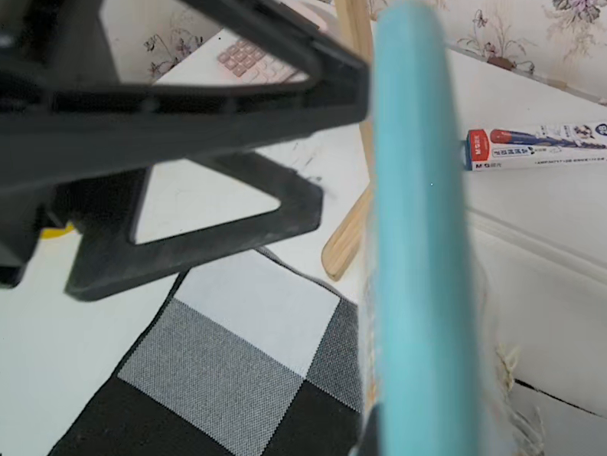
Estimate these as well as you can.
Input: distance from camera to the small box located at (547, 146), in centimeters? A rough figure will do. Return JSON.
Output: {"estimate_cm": 54}
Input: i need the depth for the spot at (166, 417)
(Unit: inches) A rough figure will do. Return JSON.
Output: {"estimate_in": 20}
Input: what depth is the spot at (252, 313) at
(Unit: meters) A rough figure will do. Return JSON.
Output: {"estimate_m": 0.53}
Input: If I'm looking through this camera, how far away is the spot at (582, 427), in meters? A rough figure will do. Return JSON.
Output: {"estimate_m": 0.41}
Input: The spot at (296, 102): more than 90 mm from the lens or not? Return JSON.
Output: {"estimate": true}
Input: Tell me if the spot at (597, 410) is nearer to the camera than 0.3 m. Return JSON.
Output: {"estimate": false}
